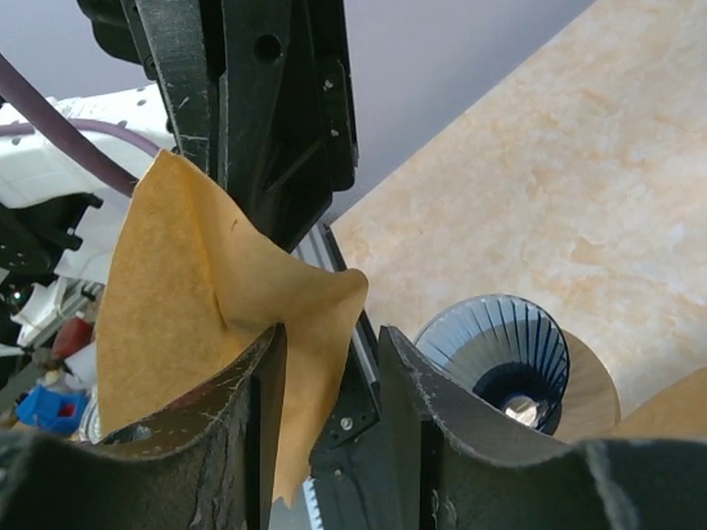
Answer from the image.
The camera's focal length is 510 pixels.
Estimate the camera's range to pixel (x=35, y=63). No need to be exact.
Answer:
The camera is 62 centimetres from pixel (x=35, y=63).
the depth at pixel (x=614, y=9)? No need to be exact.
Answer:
About 66 centimetres from the camera.
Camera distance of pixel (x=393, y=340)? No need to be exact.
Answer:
It's roughly 13 centimetres from the lens.
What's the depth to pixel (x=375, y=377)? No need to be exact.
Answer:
Roughly 59 centimetres from the viewpoint.
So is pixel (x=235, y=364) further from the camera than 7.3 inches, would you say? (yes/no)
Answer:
No
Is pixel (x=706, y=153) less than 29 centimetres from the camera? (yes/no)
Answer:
No
